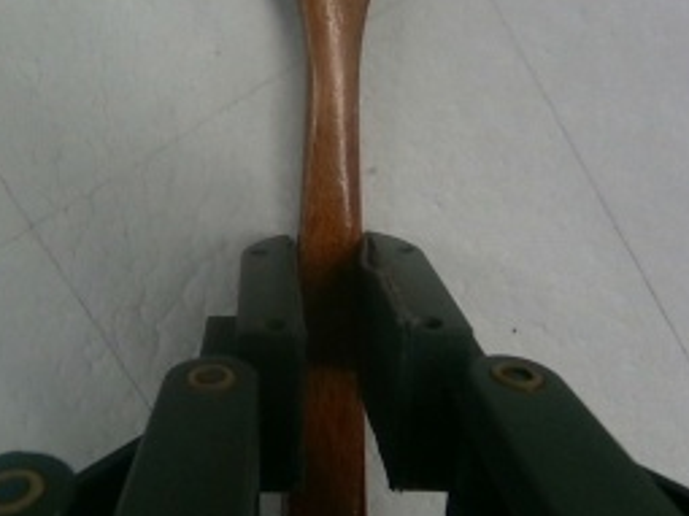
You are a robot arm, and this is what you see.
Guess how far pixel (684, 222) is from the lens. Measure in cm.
11.9 centimeters
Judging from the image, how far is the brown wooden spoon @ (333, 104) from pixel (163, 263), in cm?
4.3 centimeters
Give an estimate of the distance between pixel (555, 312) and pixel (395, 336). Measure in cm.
5.6 centimeters
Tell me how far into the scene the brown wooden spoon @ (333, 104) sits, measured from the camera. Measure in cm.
9.1 centimeters
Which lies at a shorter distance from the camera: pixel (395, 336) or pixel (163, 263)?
pixel (395, 336)
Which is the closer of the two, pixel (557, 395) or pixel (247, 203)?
pixel (557, 395)
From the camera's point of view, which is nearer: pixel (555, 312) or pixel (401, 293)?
pixel (401, 293)
